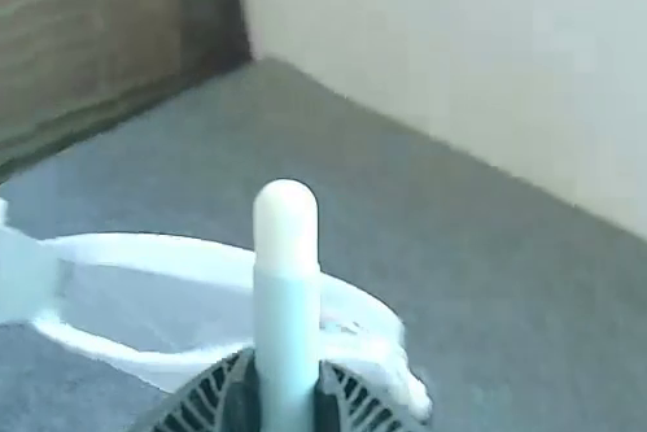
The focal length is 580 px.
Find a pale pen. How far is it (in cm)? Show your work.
Location: (285, 313)
Edge pixels: (258, 375), (318, 375)
Size in pixels = 318 - 258 = 60 px
Real size: about 1.3 cm
Distance = focal length * real size / size in pixels = 580 * 1.3 / 60 = 12.6 cm
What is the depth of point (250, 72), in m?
0.69
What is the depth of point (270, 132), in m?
0.60
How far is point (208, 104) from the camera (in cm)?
64.9
